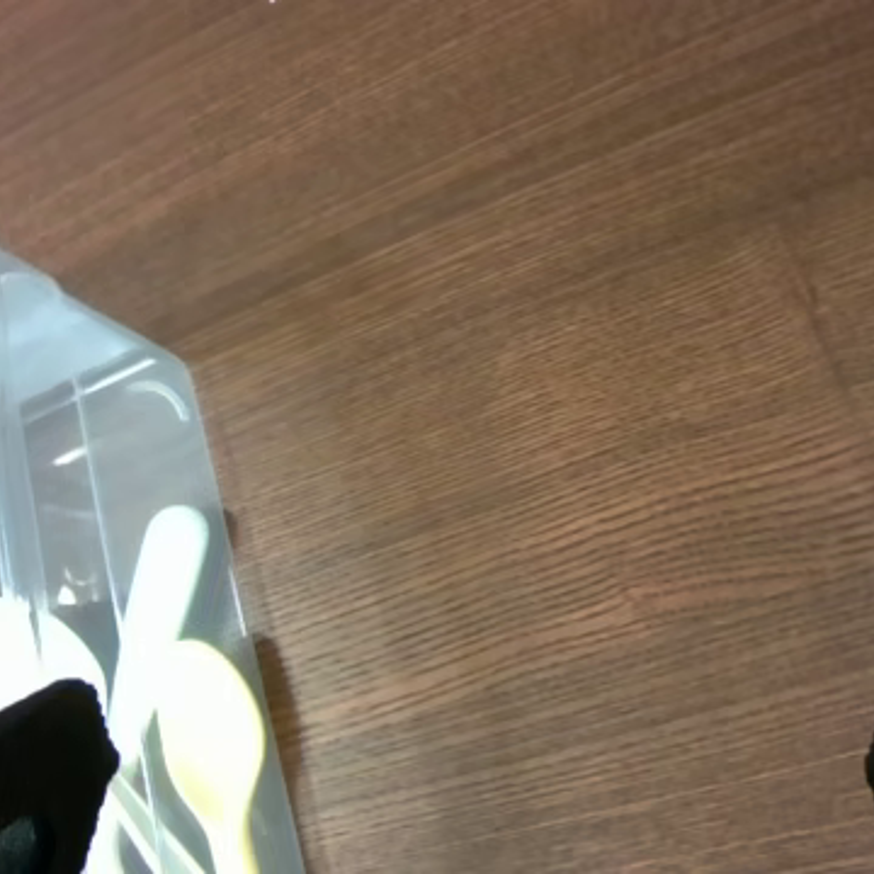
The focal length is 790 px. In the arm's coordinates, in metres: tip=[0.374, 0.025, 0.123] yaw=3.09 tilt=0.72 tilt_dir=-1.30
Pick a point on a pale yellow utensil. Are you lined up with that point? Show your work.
Pale yellow utensil: pixel (207, 705)
Spot straight below the gripper: (616, 673)
Error right in the image: about -0.130 m
Error up in the image: about -0.013 m
Image right, in the arm's axes = (cos(yaw), sin(yaw)) = (cos(3.09), sin(3.09)) = (-0.999, 0.052)
Image up, in the arm's axes = (-sin(yaw), cos(yaw)) = (-0.052, -0.999)
Move = error right * image right + error up * image up = -0.130 * (-0.999, 0.052) + (-0.013) * (-0.052, -0.999) = (0.131, 0.006) m
Target = tip + move = (0.374, 0.025) + (0.131, 0.006) = (0.505, 0.031) m
Distance to move = sqrt(0.131^2 + 0.006^2) = 0.131 m
Lined up (within 0.02 m)? 0.131 >= 0.02, so no
